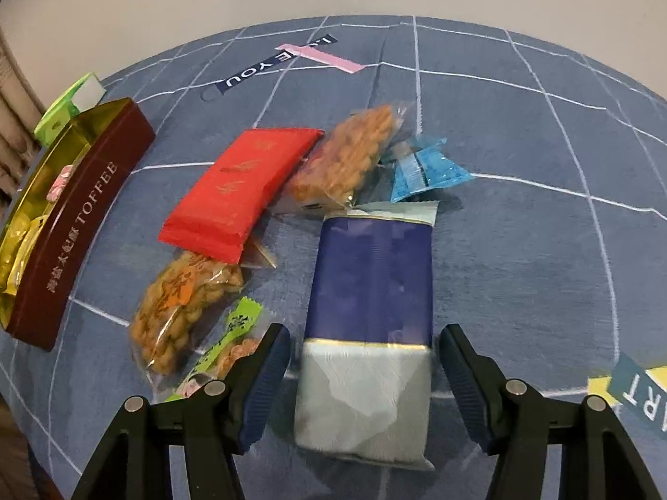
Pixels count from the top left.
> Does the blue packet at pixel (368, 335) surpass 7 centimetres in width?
nope
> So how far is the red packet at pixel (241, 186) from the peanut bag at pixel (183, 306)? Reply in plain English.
The segment joining the red packet at pixel (241, 186) and the peanut bag has a length of 7.0 centimetres.
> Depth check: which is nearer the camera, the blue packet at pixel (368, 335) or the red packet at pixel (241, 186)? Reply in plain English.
Of the blue packet at pixel (368, 335) and the red packet at pixel (241, 186), the lower depth value goes to the blue packet.
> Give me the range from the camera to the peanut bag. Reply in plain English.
The camera is separated from the peanut bag by 11.9 centimetres.
